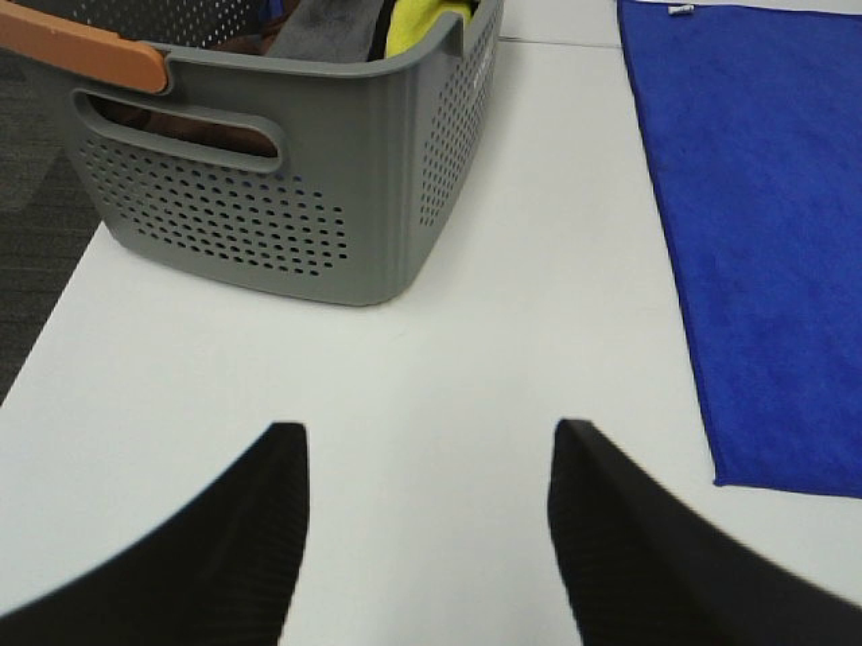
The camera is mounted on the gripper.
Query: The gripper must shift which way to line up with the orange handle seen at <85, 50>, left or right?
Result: Left
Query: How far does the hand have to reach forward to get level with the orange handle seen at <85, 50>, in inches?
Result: ~9.8 inches
